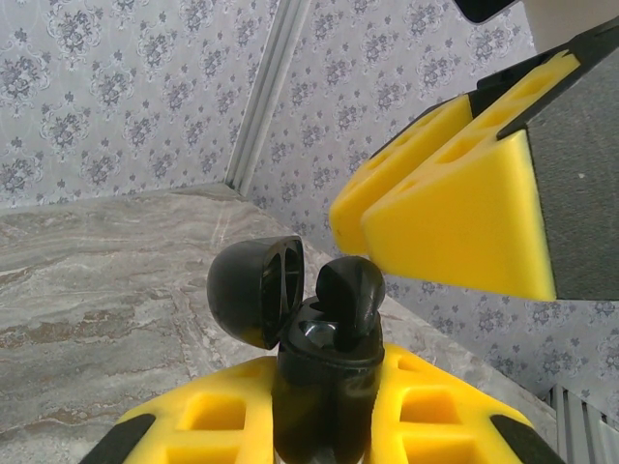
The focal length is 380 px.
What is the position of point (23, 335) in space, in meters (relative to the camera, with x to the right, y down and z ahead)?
(-0.262, 0.096, 0.347)

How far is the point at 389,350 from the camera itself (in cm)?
8.0

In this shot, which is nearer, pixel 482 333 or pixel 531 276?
pixel 531 276

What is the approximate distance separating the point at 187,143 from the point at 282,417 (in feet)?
2.32

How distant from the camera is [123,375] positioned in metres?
0.35

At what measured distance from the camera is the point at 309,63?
2.389 feet

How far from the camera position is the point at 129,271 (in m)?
0.47

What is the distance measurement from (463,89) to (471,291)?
33.6 centimetres

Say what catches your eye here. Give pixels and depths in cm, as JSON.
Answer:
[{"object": "charging case", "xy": [324, 377], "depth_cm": 6.2}]

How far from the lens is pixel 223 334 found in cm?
44.0

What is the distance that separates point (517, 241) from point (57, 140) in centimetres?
60.1

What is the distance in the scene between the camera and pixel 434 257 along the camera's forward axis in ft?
0.23

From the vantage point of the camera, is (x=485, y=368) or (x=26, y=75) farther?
(x=485, y=368)

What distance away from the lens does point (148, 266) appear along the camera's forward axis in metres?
0.49

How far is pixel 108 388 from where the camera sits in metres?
0.34

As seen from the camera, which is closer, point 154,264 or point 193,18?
point 154,264

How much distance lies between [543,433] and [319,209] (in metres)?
0.51

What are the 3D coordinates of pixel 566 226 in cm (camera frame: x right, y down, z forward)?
(4.2, -0.1, 6.1)
